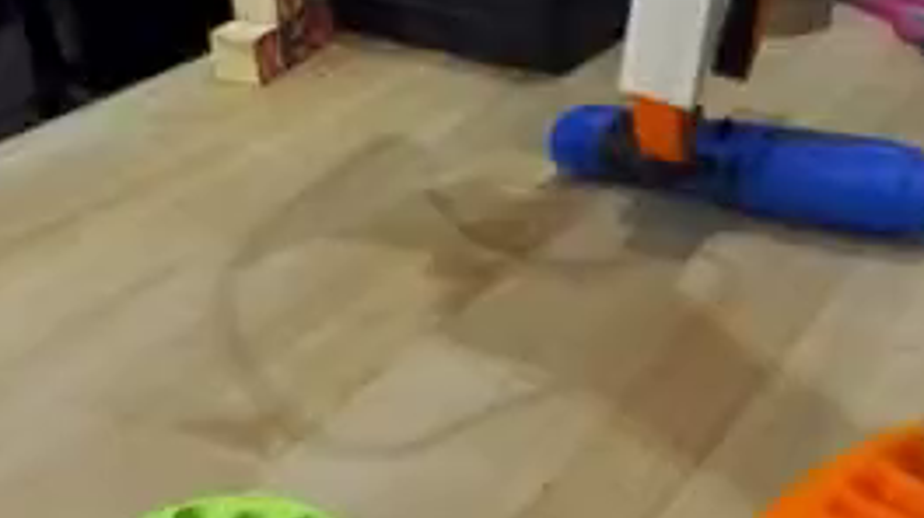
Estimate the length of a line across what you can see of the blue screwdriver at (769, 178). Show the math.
Physical size ≈ 4.2 cm
Opposite edges: (765, 214), (777, 128)
Apparent size = sqrt((777 - 765)^2 + (214 - 128)^2) = 87 px
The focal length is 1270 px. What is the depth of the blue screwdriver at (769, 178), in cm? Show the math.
Depth = focal length * physical size / apparent size = 1270 * 4.2 / 87 = 61.3 cm
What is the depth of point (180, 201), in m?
0.637
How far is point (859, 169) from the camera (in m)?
0.593
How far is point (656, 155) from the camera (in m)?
0.594
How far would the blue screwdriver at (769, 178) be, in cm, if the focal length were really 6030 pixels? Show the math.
Depth = focal length * physical size / apparent size = 6030 * 4.2 / 87 = 291.1 cm
